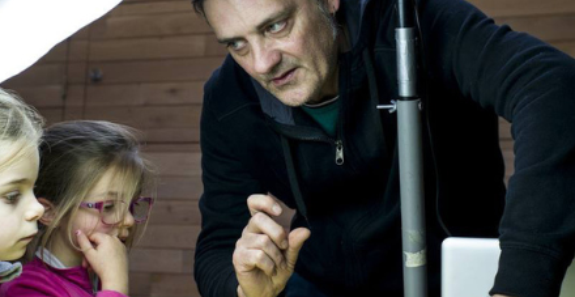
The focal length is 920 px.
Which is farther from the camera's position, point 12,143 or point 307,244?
point 307,244

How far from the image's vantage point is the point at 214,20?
1516mm

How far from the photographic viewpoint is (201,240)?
1730mm

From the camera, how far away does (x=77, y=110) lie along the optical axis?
4762 millimetres

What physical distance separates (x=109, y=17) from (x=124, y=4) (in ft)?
0.38

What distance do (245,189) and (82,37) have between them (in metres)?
3.28

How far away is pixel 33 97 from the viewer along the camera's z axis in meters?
4.82

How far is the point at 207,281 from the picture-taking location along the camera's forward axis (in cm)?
158

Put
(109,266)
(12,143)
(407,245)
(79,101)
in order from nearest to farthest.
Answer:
(407,245), (12,143), (109,266), (79,101)

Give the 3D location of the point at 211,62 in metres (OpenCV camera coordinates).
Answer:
(-0.38, -0.43, 4.51)

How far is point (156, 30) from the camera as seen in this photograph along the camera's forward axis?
4662mm

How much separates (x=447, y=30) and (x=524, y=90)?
0.84 feet

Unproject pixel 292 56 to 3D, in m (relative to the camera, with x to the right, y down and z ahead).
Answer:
(0.01, -0.15, 1.48)

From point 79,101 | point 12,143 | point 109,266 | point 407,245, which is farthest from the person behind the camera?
point 79,101

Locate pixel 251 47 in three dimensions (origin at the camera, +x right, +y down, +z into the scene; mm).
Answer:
(-58, -163, 1482)

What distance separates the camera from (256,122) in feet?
5.47

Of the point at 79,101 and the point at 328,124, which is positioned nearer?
the point at 328,124

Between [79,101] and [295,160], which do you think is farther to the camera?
[79,101]

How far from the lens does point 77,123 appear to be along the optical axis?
68.9 inches

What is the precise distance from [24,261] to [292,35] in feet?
2.09

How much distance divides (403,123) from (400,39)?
0.33 feet

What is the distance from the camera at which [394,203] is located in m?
1.58

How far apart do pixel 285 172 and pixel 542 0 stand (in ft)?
8.92
